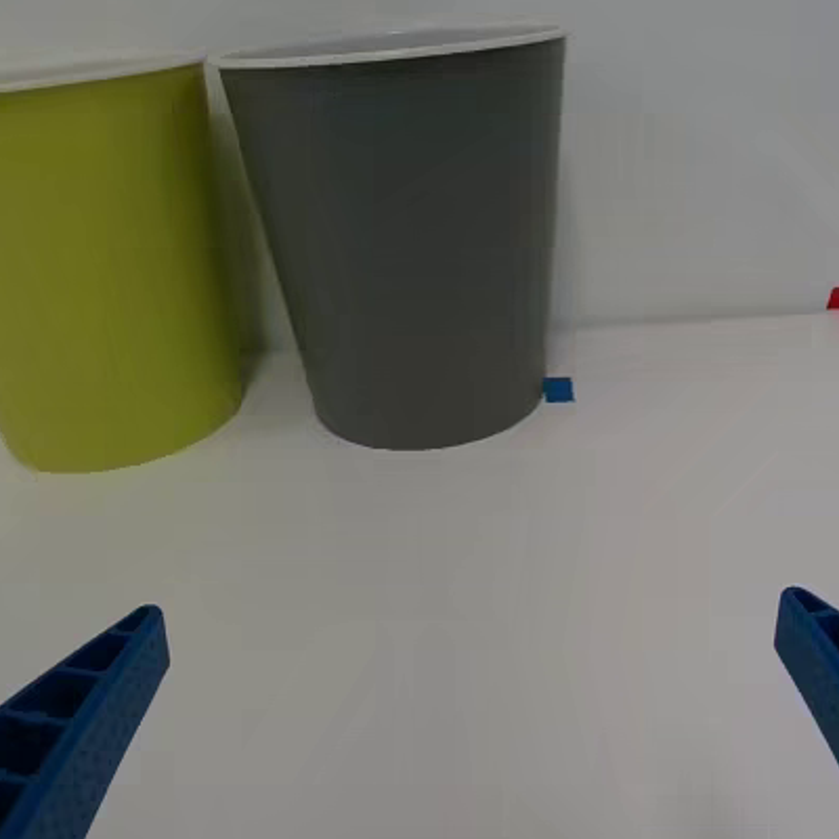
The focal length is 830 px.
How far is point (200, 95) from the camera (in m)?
0.487
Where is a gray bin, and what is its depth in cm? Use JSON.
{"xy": [407, 225], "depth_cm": 43.1}
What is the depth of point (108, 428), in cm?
49.8
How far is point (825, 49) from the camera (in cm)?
56.9
